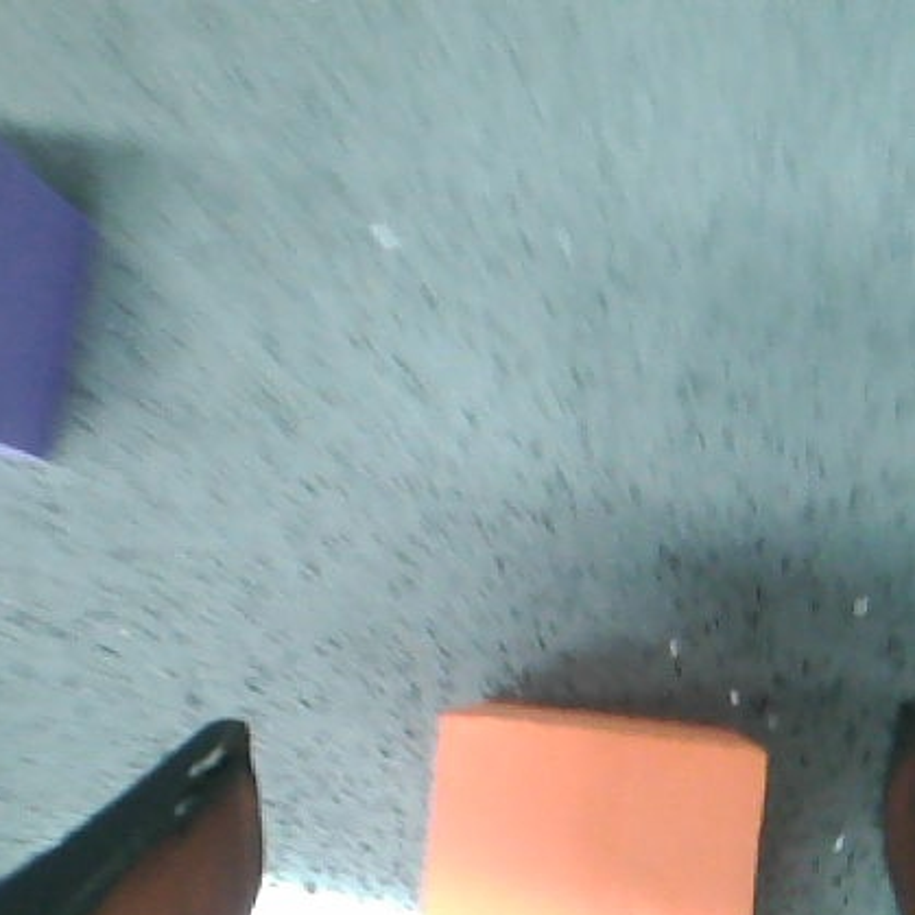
Q: To get the tool pointing straight at the orange cube, which way do I go and by how much?
A. left: 0.0 centimetres, then up: 5.7 centimetres
B. left: 0.0 centimetres, then down: 5.7 centimetres
A: B.
Q: Determine if the end effector, advanced 3 centimetres along its pointing direction, would still be short of the orange cube.
A. No
B. Yes
A: B.
